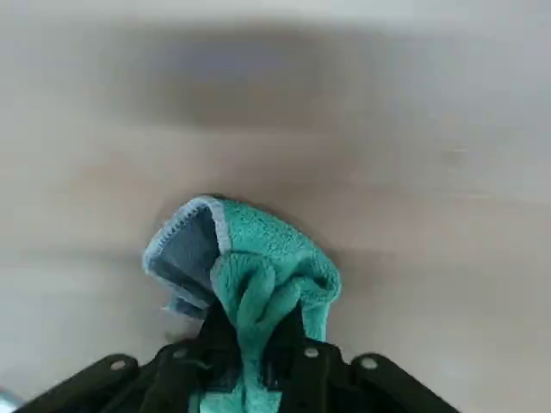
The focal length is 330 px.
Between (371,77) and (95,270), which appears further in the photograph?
(95,270)

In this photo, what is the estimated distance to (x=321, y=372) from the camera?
0.091 m

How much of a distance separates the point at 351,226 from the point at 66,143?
127 millimetres

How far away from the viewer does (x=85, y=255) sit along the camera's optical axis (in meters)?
0.163

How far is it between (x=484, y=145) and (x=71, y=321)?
0.226 m

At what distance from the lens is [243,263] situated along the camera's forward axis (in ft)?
0.423

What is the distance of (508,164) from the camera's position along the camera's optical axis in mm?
140

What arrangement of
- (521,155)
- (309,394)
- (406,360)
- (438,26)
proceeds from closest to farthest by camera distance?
(309,394)
(438,26)
(521,155)
(406,360)

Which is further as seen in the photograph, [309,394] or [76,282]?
[76,282]

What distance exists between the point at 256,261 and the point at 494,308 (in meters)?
0.142

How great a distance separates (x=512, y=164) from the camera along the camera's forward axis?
14.0cm

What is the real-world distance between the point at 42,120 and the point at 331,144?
0.376ft

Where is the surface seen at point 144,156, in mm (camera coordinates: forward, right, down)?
(137, -55, -22)

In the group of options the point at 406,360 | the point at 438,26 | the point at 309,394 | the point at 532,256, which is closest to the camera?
the point at 309,394

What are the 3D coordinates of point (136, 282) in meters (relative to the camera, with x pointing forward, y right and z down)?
(0.172, -0.073, 0.038)

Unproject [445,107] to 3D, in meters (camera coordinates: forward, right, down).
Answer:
(0.128, 0.065, -0.040)

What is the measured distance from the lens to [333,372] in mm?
96

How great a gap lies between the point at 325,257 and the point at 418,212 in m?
0.048

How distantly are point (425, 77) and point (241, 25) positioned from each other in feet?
0.227

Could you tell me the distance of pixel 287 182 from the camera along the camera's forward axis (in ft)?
0.470

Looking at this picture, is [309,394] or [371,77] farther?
[371,77]

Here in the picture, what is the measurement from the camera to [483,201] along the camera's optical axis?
0.148 meters

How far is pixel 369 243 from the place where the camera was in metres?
0.160
